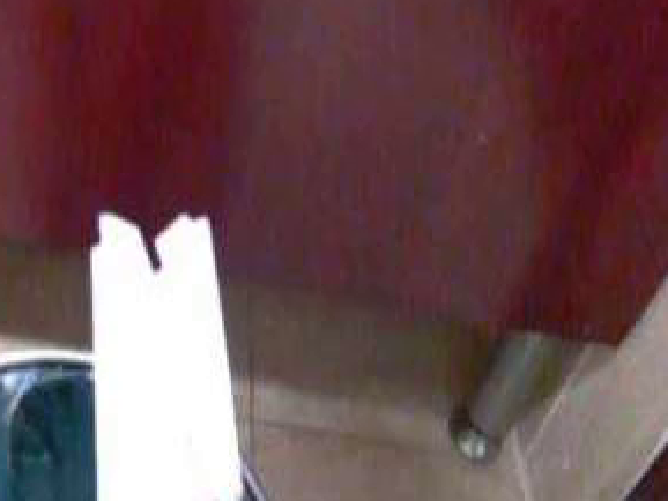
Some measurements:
[INFO] the point at (301, 95) depth from viewpoint (centimeters): 49.1
[INFO] the point at (301, 95) → the point at (352, 282) length (centimeters): 14.0
[INFO] the point at (352, 282) range from camera (centimeters): 58.9
[INFO] the point at (160, 105) z distance from camera (centimeters): 48.0
[INFO] the point at (331, 208)-the point at (98, 70) closer to camera: point at (98, 70)
